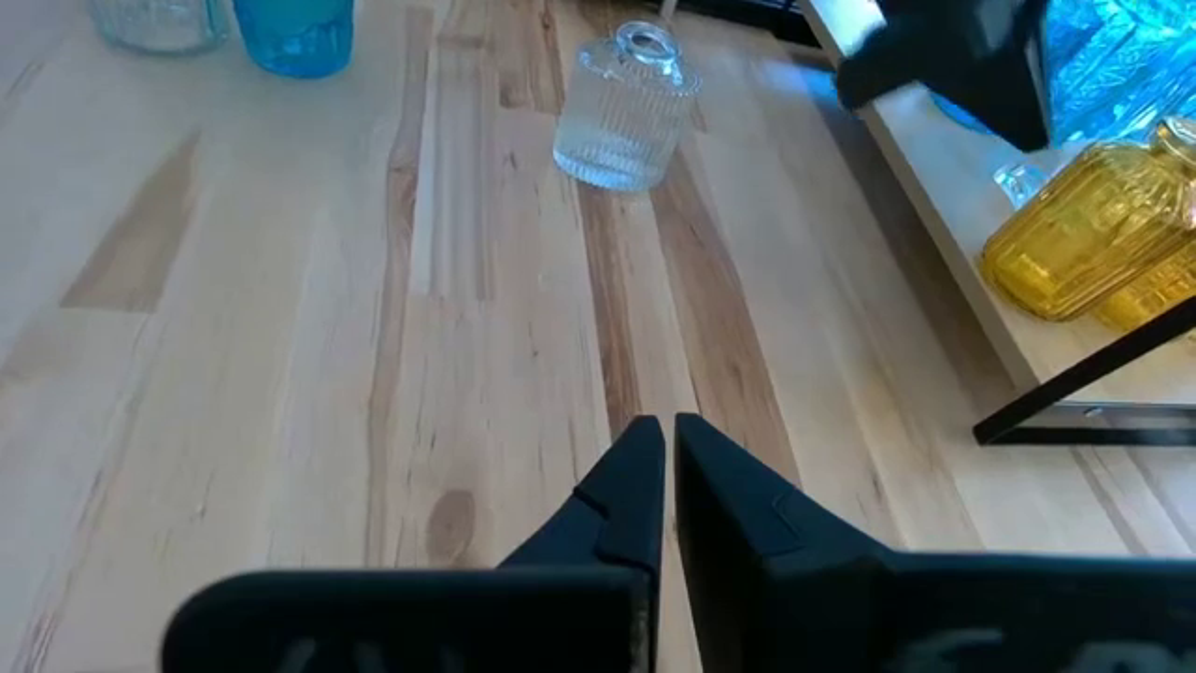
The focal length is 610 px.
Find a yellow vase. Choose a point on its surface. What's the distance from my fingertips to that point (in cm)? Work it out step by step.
Where the fingertips would meet: at (668, 439), depth: about 10.9 cm
Yellow vase: at (1107, 221), depth: about 29.0 cm
Forward = object depth - fingertip depth = 29.0 - 10.9 = 18.1 cm
Right of the fingertips: about 23.0 cm
Down from the fingertips: about -7.4 cm
Total distance = sqrt(forward^2 + right^2 + down^2) = sqrt(18.1^2 + 23.0^2 + (-7.4)^2) = 30.2 cm
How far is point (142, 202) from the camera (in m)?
0.263
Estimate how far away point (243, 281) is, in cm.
25.5
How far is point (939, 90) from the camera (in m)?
0.223
